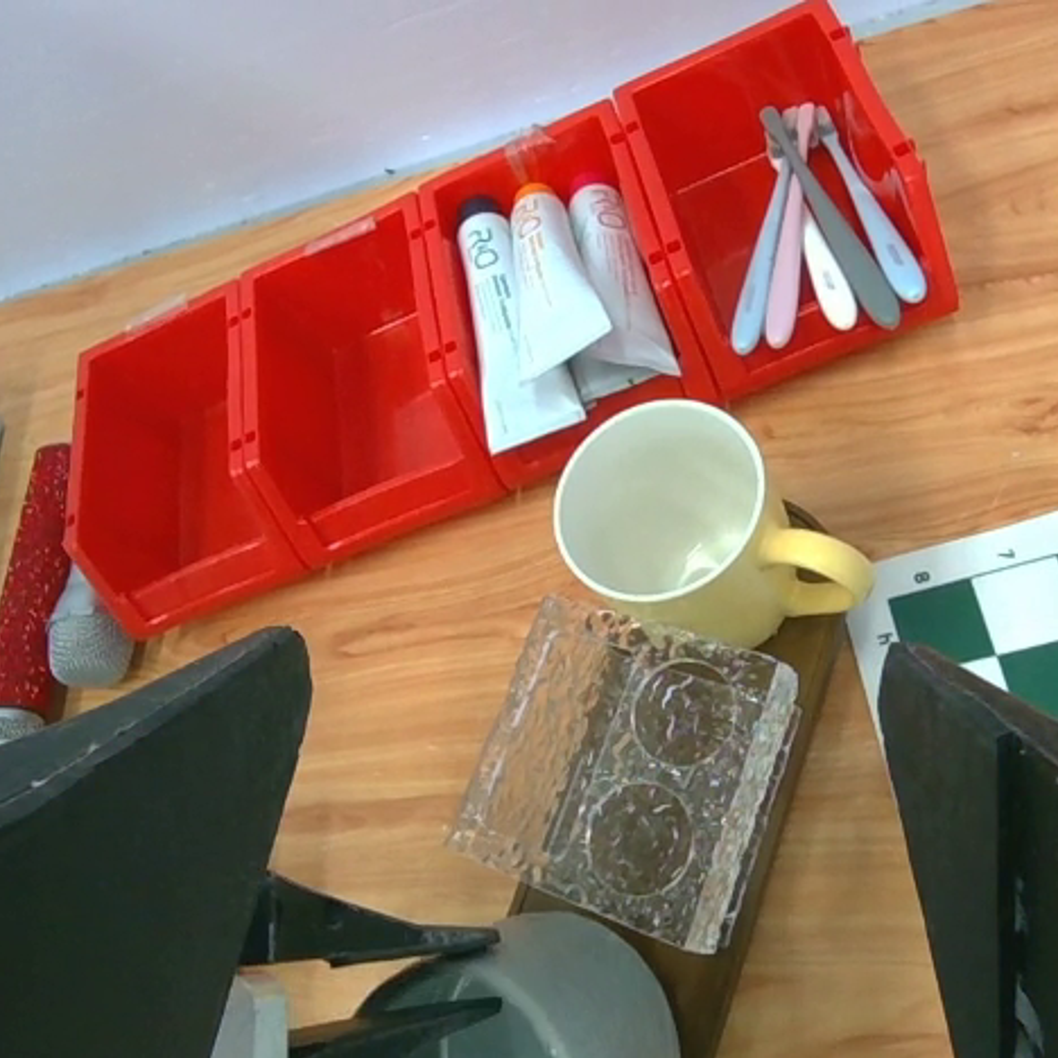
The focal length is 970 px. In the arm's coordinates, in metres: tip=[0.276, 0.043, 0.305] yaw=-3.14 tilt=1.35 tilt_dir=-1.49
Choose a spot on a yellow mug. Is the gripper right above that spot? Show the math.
Yellow mug: pixel (681, 541)
Going straight down, the gripper lands at: (858, 879)
Gap right in the picture: about -0.055 m
Gap up in the picture: about 0.137 m
Picture right, in the arm's axes = (cos(yaw), sin(yaw)) = (cos(-3.14), sin(-3.14)) = (-1.000, -0.002)
Picture up, in the arm's axes = (-sin(yaw), cos(yaw)) = (0.002, -1.000)
Move = gap right * picture right + gap up * picture up = -0.055 * (-1.000, -0.002) + 0.137 * (0.002, -1.000) = (0.055, -0.137) m
Target = tip + move = (0.276, 0.043) + (0.055, -0.137) = (0.331, -0.094) m
Distance to move = sqrt(0.055^2 + (-0.137)^2) = 0.148 m
Lined up (within 0.02 m)? 0.148 >= 0.02, so no
